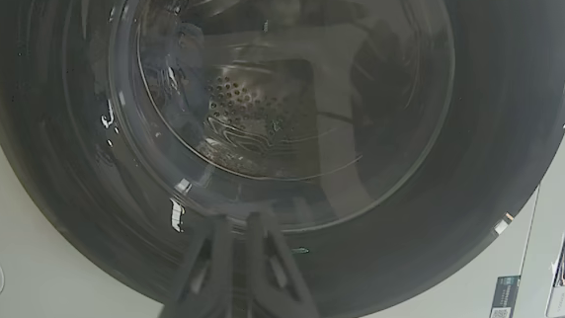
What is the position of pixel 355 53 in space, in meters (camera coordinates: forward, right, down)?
(0.408, 0.061, -0.089)

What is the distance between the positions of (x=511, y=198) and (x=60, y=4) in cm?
38.8

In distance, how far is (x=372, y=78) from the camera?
414mm

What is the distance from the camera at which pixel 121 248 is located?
1.411 ft

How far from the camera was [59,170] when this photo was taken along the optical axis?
15.69 inches

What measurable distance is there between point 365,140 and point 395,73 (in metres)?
0.07

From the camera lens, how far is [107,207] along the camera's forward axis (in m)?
0.42

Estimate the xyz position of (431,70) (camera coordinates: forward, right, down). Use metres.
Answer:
(0.402, 0.122, -0.073)

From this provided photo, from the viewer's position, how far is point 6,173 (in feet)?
1.47

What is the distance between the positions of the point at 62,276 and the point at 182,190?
0.18 meters

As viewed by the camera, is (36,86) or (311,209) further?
(311,209)

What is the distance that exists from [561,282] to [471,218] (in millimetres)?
174

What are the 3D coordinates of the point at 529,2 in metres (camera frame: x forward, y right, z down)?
(0.343, 0.175, -0.111)

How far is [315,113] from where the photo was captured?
43.4 centimetres

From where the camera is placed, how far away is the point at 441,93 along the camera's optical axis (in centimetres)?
40.2

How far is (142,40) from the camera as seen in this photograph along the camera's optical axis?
399mm

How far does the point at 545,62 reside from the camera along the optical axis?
359 mm

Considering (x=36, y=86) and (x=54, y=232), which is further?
(x=54, y=232)

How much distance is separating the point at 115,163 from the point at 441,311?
36.3cm

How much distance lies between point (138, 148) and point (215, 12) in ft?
0.46
